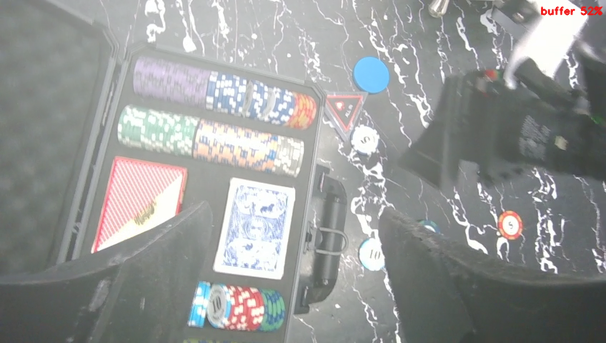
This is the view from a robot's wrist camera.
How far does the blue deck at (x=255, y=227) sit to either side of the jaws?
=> Left 3.9 centimetres
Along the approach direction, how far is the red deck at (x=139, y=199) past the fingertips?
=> 8.0 centimetres
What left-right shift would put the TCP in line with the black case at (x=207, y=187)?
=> Left 8.5 centimetres
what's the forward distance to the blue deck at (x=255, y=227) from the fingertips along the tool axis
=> 7.1 centimetres
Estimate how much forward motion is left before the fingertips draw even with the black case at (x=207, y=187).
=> 10.1 centimetres
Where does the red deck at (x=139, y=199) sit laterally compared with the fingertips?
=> Left 14.2 centimetres
